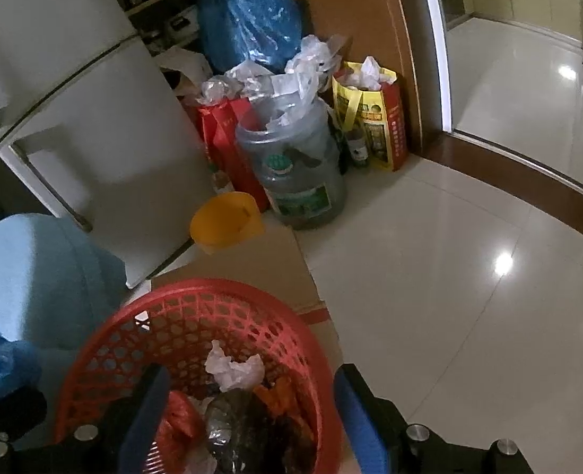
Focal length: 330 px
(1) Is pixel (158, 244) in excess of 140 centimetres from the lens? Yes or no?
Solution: no
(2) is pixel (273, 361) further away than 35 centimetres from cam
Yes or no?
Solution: no
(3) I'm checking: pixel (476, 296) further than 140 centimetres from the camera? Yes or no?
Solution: no
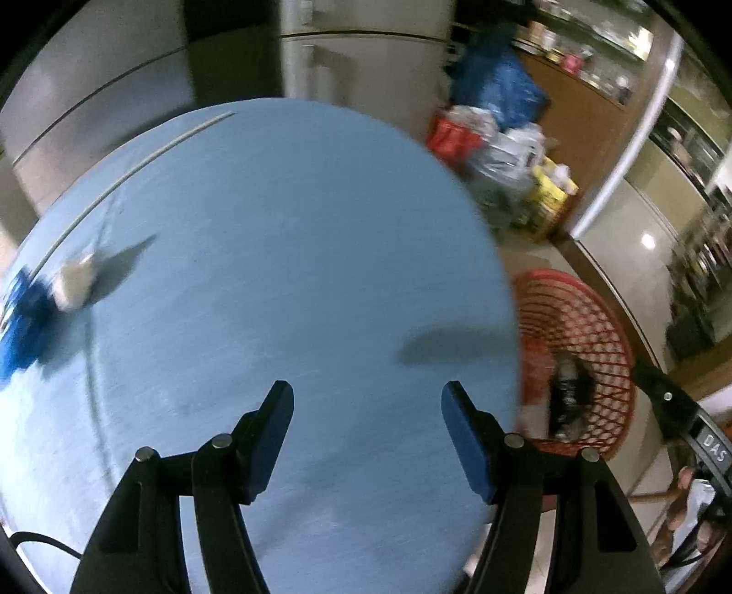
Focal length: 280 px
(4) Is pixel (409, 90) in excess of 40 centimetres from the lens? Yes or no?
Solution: yes
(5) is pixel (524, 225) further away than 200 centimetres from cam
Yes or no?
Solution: no
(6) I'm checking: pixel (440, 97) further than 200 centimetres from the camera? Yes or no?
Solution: no
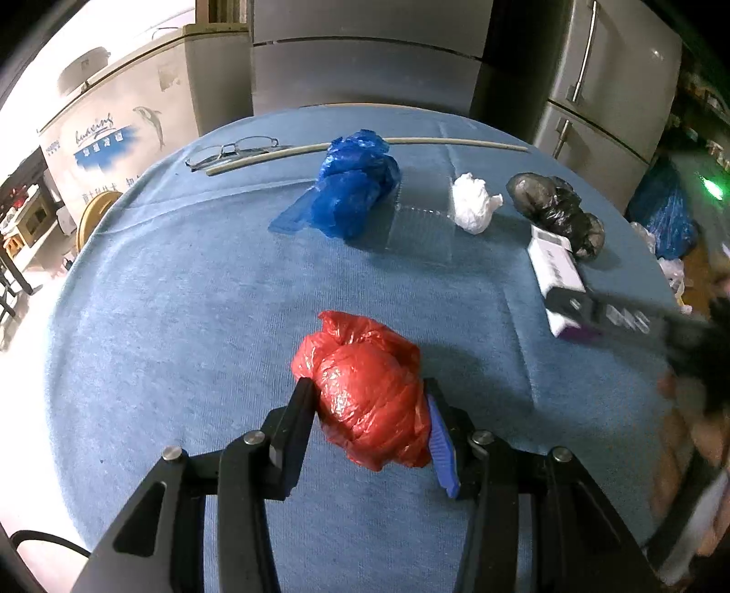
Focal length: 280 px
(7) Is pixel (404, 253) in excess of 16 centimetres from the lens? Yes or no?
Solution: yes
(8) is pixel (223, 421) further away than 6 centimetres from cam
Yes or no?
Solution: yes
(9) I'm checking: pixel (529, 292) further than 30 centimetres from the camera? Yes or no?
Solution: no
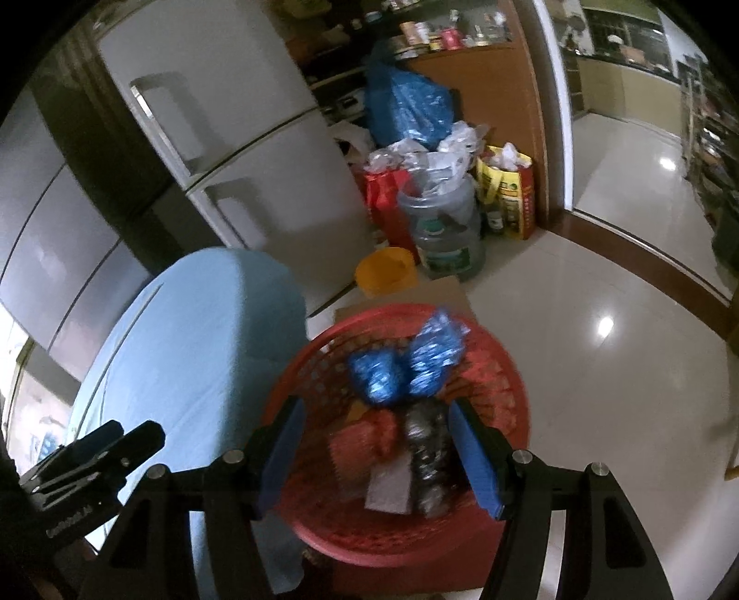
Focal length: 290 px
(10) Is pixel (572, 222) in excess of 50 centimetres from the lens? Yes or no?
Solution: yes
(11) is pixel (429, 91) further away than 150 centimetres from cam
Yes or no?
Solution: no
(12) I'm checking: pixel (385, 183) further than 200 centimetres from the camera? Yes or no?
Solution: no
